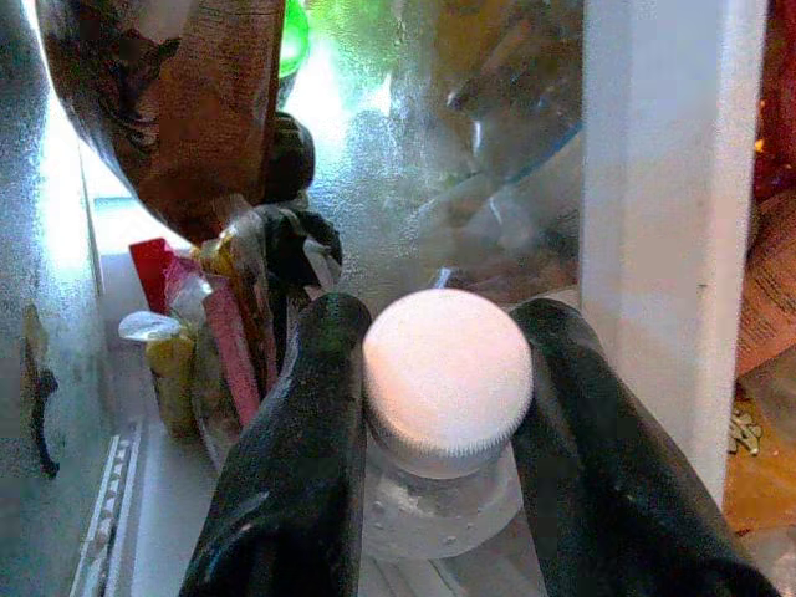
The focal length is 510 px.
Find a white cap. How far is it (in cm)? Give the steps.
Position in the image: (449, 373)
Endpoints: (447, 290), (447, 478)
Span in the image = 478 - 290 = 188 px
True span ≈ 3.1 cm
Distance = focal length · true span / span in the image = 510 · 3.1 / 188 = 8.4 cm
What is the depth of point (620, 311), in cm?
9.8
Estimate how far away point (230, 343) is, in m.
0.325
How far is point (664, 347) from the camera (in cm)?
9.3
